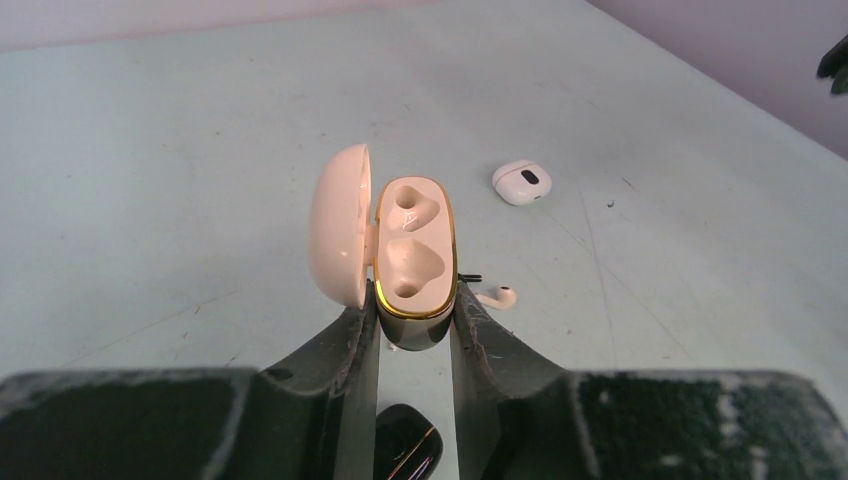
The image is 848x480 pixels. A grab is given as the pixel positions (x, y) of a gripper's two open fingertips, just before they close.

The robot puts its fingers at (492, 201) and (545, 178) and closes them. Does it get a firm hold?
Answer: Yes

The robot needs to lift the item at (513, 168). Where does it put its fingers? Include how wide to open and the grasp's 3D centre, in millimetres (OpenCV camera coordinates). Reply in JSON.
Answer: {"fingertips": [[492, 163], [549, 218]], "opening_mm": 83, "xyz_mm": [88, -49, 412]}

